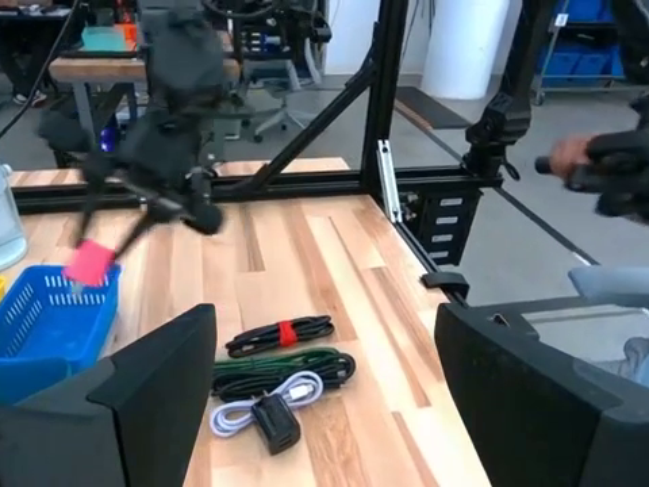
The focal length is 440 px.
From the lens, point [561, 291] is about 2158 millimeters away.
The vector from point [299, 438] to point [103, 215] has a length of 525 millimeters.
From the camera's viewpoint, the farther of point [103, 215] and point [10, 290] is point [103, 215].
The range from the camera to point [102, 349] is 463 millimeters.
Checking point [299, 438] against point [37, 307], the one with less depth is point [299, 438].
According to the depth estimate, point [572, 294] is 2143 millimeters from the camera.
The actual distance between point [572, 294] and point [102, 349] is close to 2195 millimeters.
